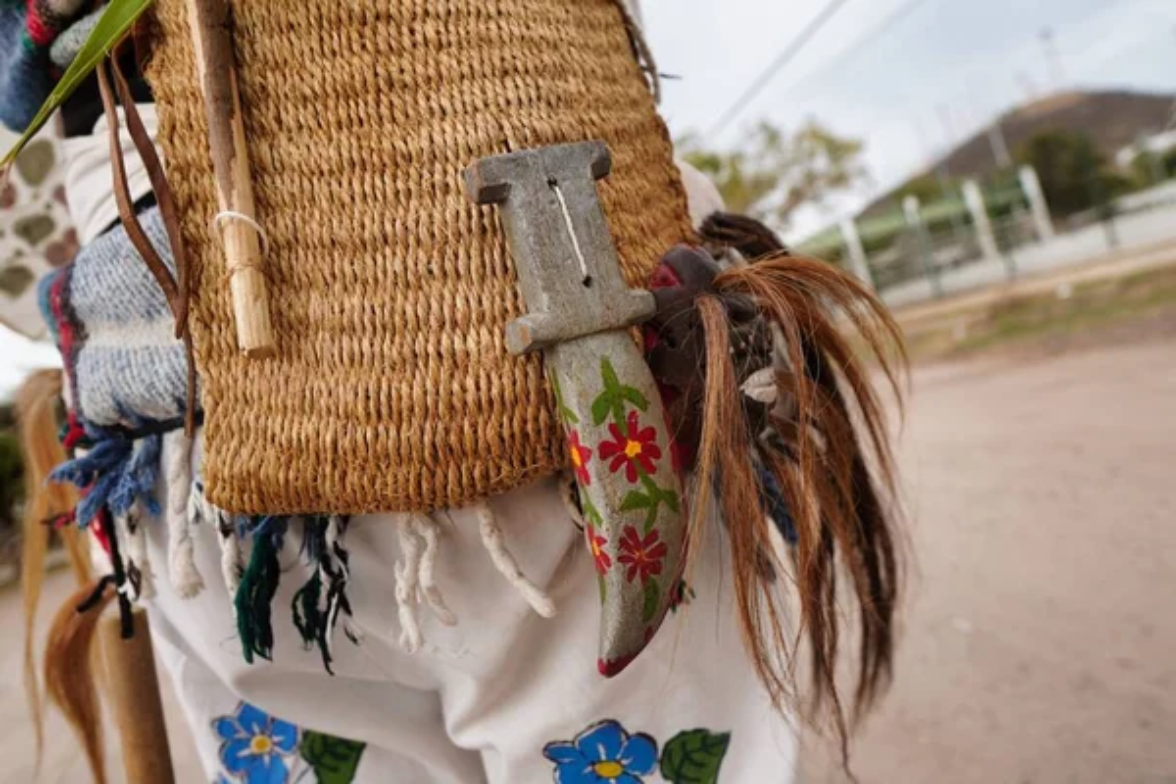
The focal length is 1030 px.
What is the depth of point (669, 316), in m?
0.58
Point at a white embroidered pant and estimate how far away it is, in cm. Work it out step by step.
Position in the image: (473, 673)
Edges: (161, 655), (761, 690)
Size in pixels = √((761 - 161)² + (690 - 655)²) = 601 px
Actual size ≈ 39.4 cm
Depth = focal length × actual size / size in pixels = 1030 × 39.4 / 601 = 67.5 cm
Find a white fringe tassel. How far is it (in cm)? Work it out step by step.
Position in the image: (181, 516)
Edges: (175, 432), (185, 598)
Size in pixels = √((185 - 175)² + (598 - 432)²) = 166 px
Actual size ≈ 10.5 cm
Depth = focal length × actual size / size in pixels = 1030 × 10.5 / 166 = 65.2 cm
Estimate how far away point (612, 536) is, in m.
0.53
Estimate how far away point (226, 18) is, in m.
0.59
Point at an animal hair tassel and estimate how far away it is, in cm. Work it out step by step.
Position in the image: (788, 451)
Edges: (730, 220), (843, 753)
Size in pixels = √((843 - 730)² + (753 - 220)²) = 545 px
Actual size ≈ 31.7 cm
Depth = focal length × actual size / size in pixels = 1030 × 31.7 / 545 = 59.9 cm
